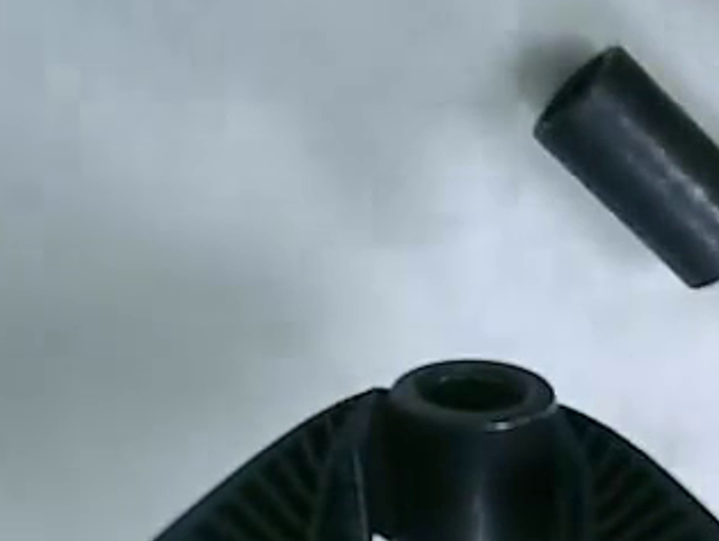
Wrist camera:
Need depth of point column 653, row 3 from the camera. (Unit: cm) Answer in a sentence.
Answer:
The distance from the camera to point column 653, row 3 is 14.4 cm.
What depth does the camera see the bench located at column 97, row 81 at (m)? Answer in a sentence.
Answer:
The z-distance from the camera to the bench located at column 97, row 81 is 0.161 m.
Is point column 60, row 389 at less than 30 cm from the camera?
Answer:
yes
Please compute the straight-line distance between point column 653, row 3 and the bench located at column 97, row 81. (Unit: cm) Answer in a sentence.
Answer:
The actual distance between point column 653, row 3 and the bench located at column 97, row 81 is close to 8.3 cm.
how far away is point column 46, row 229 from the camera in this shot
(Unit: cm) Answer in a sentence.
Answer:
Point column 46, row 229 is at a depth of 17.1 cm.
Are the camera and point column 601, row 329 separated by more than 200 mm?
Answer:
no
